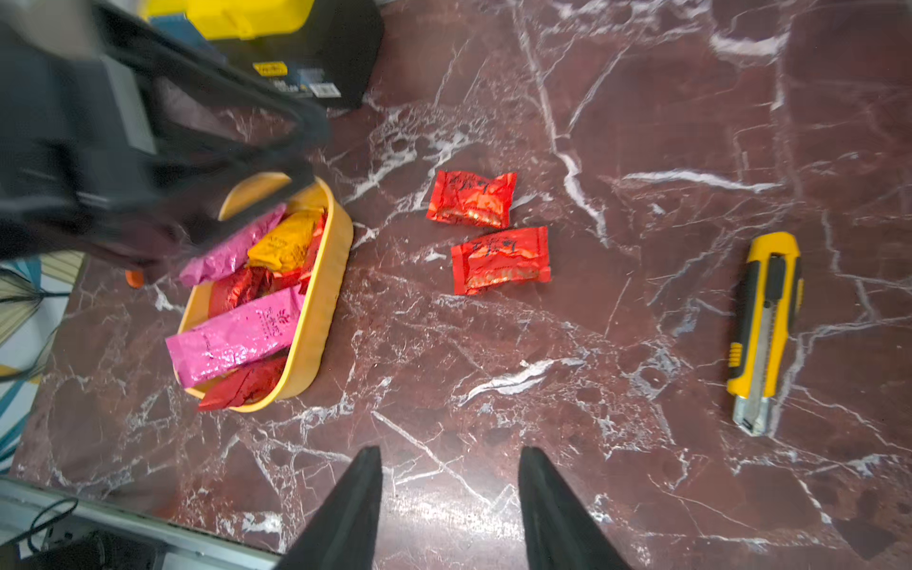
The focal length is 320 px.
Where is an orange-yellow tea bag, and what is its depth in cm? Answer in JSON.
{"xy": [286, 241], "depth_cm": 36.7}
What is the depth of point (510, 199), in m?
0.33
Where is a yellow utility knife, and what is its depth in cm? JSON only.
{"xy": [765, 330], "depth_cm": 25.7}
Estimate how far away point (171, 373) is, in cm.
44.1
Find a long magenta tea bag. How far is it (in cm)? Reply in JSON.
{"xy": [236, 335], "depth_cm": 33.3}
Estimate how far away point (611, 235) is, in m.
0.33
